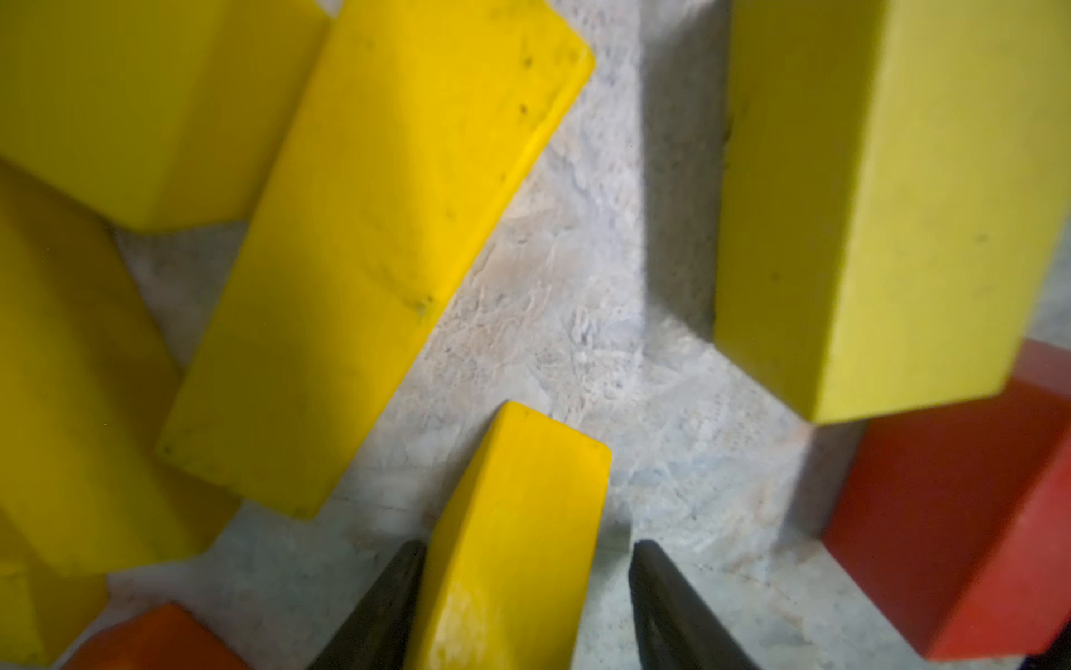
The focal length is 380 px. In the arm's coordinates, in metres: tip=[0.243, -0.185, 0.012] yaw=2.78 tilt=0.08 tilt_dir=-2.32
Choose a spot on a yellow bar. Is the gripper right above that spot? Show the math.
Yellow bar: at (444, 87)
Going straight down, the gripper lands at: (529, 536)
Error right in the picture ≈ -0.012 m
Error up in the picture ≈ 0.093 m
Picture right, in the arm's axes = (cos(yaw), sin(yaw)) = (cos(2.78), sin(2.78)) = (-0.935, 0.354)
Picture up, in the arm's axes = (-sin(yaw), cos(yaw)) = (-0.354, -0.935)
Move = error right * picture right + error up * picture up = -0.012 * (-0.935, 0.354) + 0.093 * (-0.354, -0.935) = (-0.022, -0.091) m
New position = tip + move = (0.243, -0.185) + (-0.022, -0.091) = (0.221, -0.276) m
Distance to move = sqrt((-0.022)^2 + (-0.091)^2) = 0.094 m
Lined up (within 0.02 m)? 0.094 >= 0.02, so no
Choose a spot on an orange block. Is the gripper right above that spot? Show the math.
Orange block: at (162, 640)
Going straight down, the gripper lands at: (529, 536)
Error right in the picture ≈ -0.090 m
Error up in the picture ≈ -0.015 m
Picture right, in the arm's axes = (cos(yaw), sin(yaw)) = (cos(2.78), sin(2.78)) = (-0.935, 0.354)
Picture up, in the arm's axes = (-sin(yaw), cos(yaw)) = (-0.354, -0.935)
Move = error right * picture right + error up * picture up = -0.090 * (-0.935, 0.354) + (-0.015) * (-0.354, -0.935) = (0.089, -0.018) m
New position = tip + move = (0.243, -0.185) + (0.089, -0.018) = (0.332, -0.203) m
Distance to move = sqrt(0.089^2 + (-0.018)^2) = 0.091 m
Lined up (within 0.02 m)? 0.091 >= 0.02, so no
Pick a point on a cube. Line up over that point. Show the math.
Cube: at (950, 526)
Going straight down, the gripper lands at: (529, 536)
Error right in the picture ≈ 0.088 m
Error up in the picture ≈ 0.018 m
Picture right, in the arm's axes = (cos(yaw), sin(yaw)) = (cos(2.78), sin(2.78)) = (-0.935, 0.354)
Picture up, in the arm's axes = (-sin(yaw), cos(yaw)) = (-0.354, -0.935)
Move = error right * picture right + error up * picture up = 0.088 * (-0.935, 0.354) + 0.018 * (-0.354, -0.935) = (-0.089, 0.014) m
New position = tip + move = (0.243, -0.185) + (-0.089, 0.014) = (0.154, -0.171) m
Distance to move = sqrt((-0.089)^2 + 0.014^2) = 0.090 m
Already lined up (within 0.02 m)? 0.090 >= 0.02, so no
